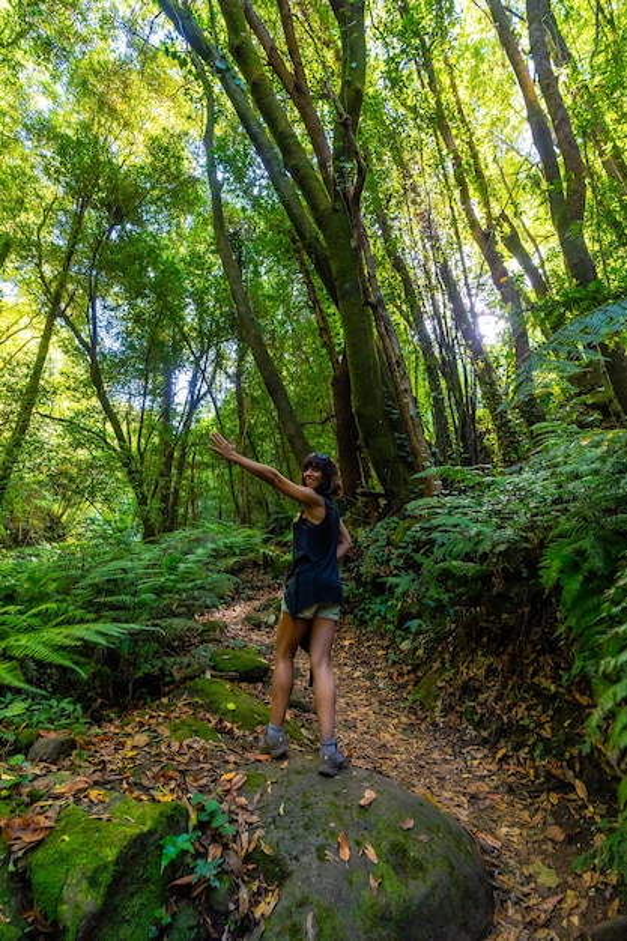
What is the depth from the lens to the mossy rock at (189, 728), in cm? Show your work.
Edges: (168, 729), (215, 729)
Physical size across the line of sight ≈ 30.4 cm
Size in the image = 215 − 168 = 47 px
Focal length ≈ 500 px
Depth = focal length × physical size ÷ size in the image = 500 × 30.4 ÷ 47 = 323.4 cm
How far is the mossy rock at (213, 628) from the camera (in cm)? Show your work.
Edges: (198, 630), (225, 630)
Physical size across the line of sight ≈ 31.1 cm
Size in the image = 225 − 198 = 27 px
Depth = focal length × physical size ÷ size in the image = 500 × 31.1 ÷ 27 = 575.9 cm
